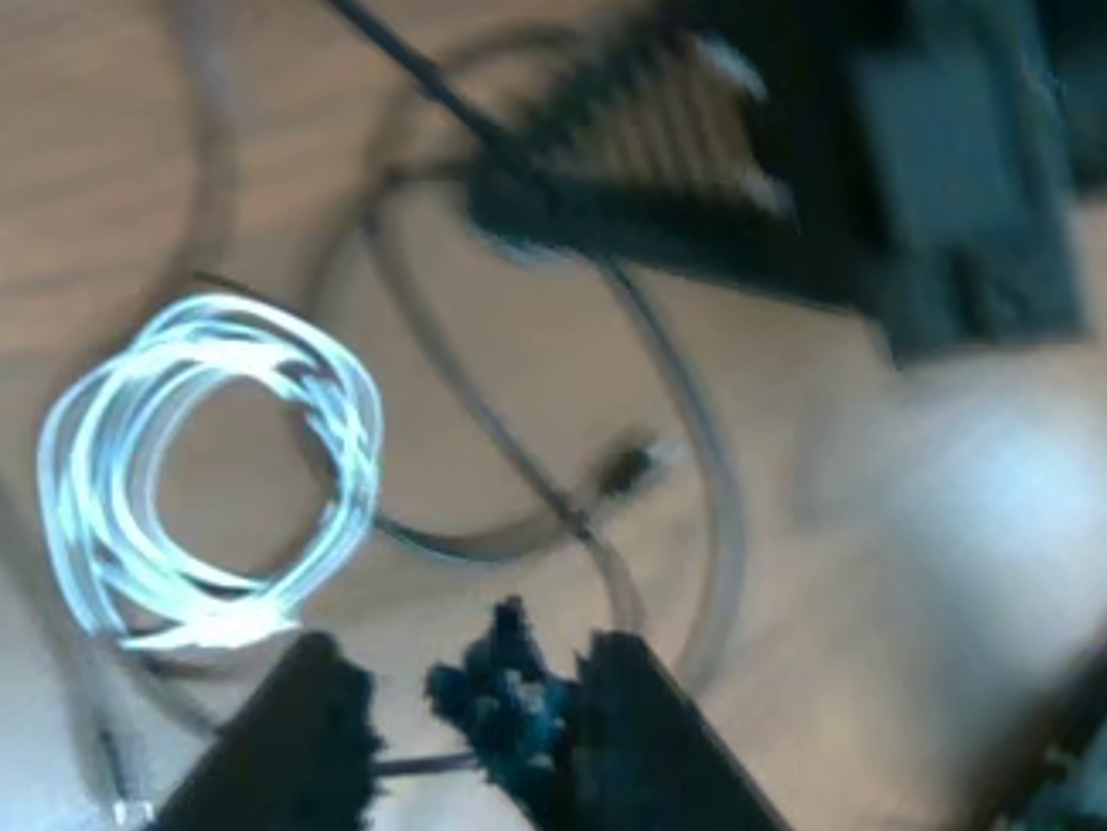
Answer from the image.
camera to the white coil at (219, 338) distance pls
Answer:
about 37.5 centimetres
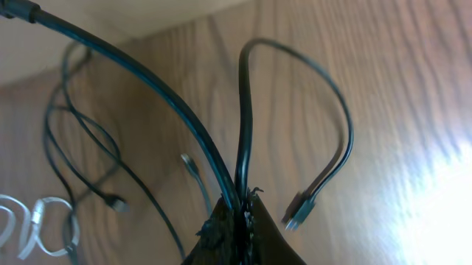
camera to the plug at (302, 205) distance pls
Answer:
about 25.7 centimetres
